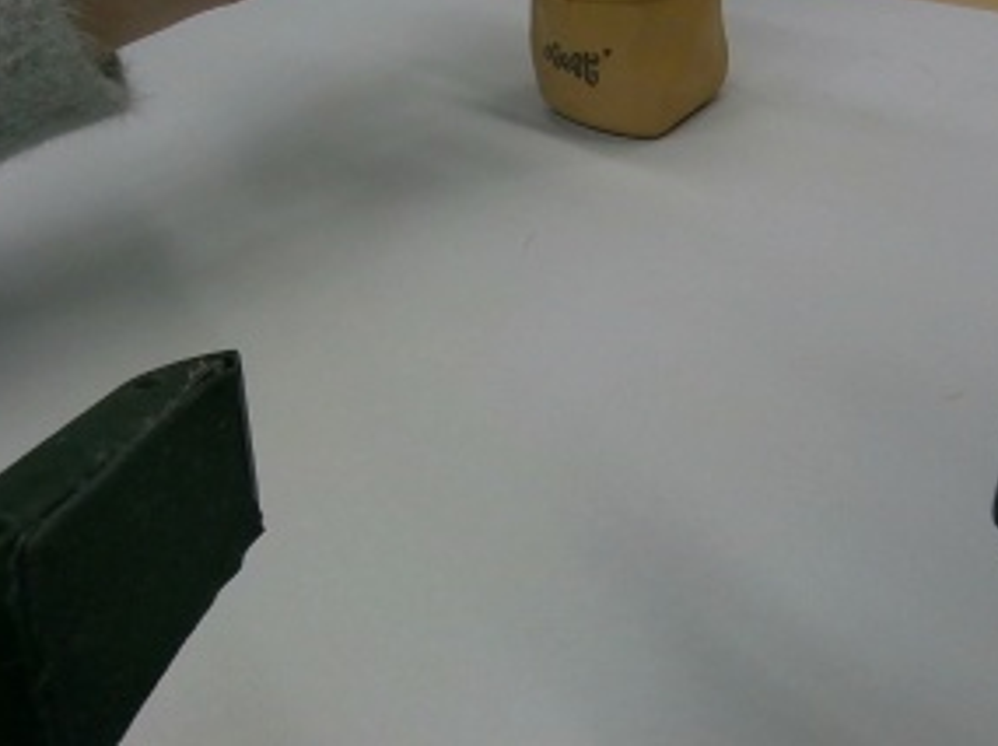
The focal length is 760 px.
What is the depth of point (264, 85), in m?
0.435
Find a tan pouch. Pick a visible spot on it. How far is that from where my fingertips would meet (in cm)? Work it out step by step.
Where the fingertips would meet: pixel (616, 369), depth ≈ 11.2 cm
Tan pouch: pixel (625, 5), depth ≈ 27.8 cm
Forward = object depth - fingertip depth = 27.8 - 11.2 = 16.6 cm
Right of the fingertips ≈ 1.7 cm
Down from the fingertips ≈ -12.4 cm
Straight-line distance = √(forward² + right² + down²) = √(16.6² + 1.7² + (-12.4)²) = 20.8 cm
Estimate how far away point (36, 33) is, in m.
0.233
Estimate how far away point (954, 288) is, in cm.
22.2
